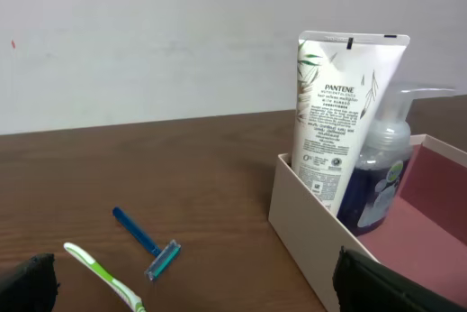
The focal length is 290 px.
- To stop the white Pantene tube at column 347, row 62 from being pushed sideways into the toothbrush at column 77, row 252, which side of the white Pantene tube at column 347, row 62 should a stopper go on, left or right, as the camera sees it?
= left
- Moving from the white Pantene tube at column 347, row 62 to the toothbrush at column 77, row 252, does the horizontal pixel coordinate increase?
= no
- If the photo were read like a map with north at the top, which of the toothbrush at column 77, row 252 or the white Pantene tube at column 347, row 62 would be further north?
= the white Pantene tube
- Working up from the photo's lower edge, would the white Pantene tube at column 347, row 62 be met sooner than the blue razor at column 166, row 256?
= no
